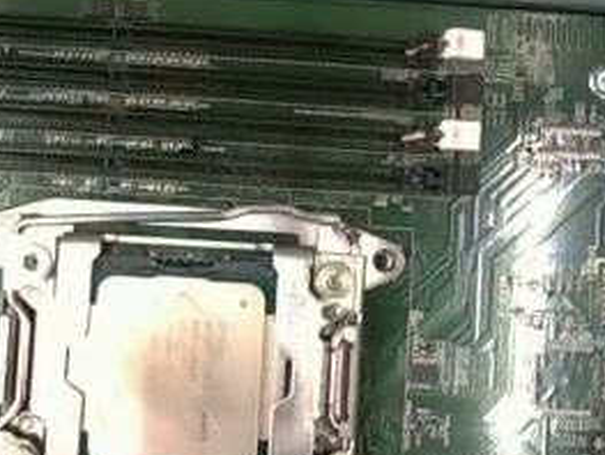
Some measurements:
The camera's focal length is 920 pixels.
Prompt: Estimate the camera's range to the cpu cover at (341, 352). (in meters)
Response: 0.213 meters.

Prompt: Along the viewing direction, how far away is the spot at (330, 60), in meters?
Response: 0.217 meters.

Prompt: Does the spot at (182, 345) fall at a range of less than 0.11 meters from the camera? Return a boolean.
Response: False

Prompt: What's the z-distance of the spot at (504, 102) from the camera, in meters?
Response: 0.225 meters.

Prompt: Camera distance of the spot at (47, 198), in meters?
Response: 0.211 meters.

